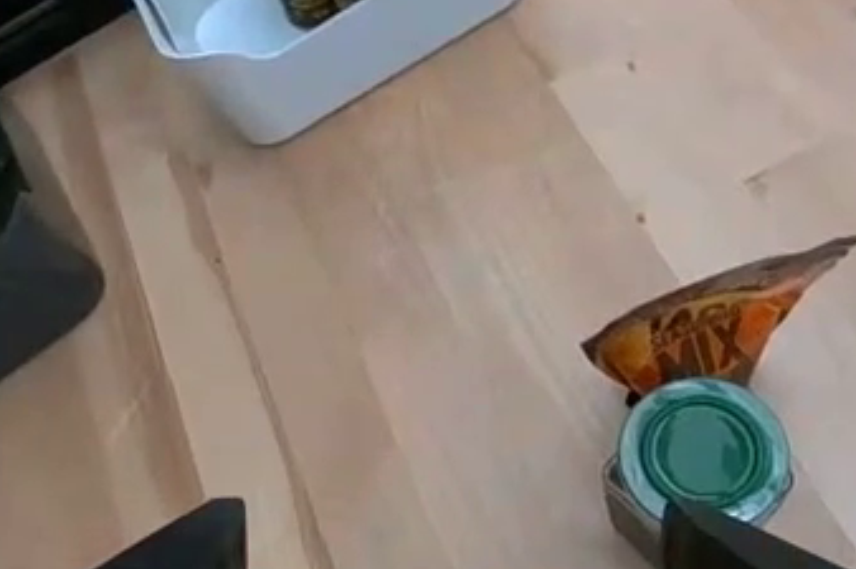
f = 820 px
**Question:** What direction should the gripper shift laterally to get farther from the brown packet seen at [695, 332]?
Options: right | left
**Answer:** left

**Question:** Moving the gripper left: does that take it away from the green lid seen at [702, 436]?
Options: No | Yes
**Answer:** Yes

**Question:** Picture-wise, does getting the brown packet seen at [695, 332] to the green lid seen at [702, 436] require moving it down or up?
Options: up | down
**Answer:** down

